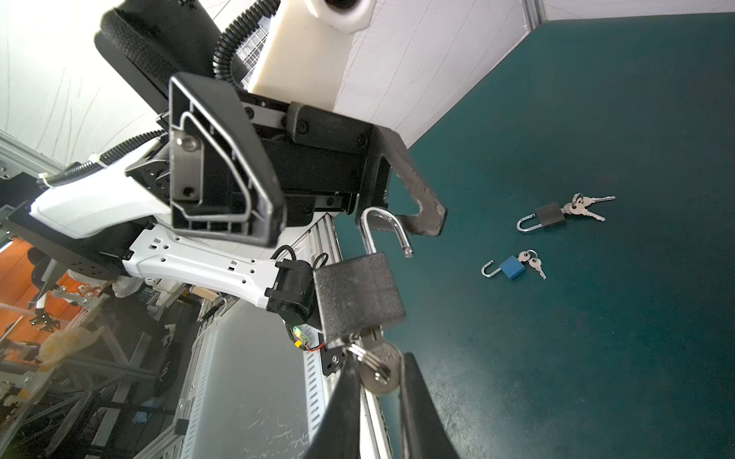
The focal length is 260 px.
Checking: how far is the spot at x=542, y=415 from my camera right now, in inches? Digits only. 10.3
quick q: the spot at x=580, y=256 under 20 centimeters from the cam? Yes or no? No.
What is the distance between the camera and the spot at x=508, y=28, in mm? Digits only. 652
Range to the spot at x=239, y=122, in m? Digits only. 0.094
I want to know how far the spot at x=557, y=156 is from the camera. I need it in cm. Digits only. 41.4
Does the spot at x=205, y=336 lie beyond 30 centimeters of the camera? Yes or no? Yes.
